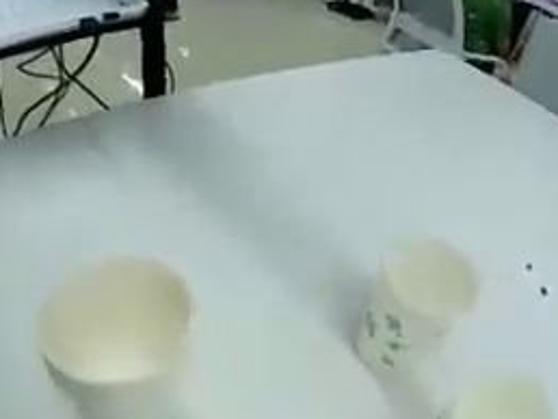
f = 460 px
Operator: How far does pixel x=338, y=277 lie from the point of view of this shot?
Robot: 384mm.
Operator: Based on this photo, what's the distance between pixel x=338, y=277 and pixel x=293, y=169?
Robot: Approximately 159mm.
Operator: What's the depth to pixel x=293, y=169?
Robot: Roughly 502mm.
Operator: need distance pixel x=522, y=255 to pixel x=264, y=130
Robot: Straight line: 347mm.
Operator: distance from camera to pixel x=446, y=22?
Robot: It's about 1730mm away.
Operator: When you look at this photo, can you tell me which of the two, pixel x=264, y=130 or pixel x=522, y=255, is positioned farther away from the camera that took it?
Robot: It's pixel x=264, y=130.
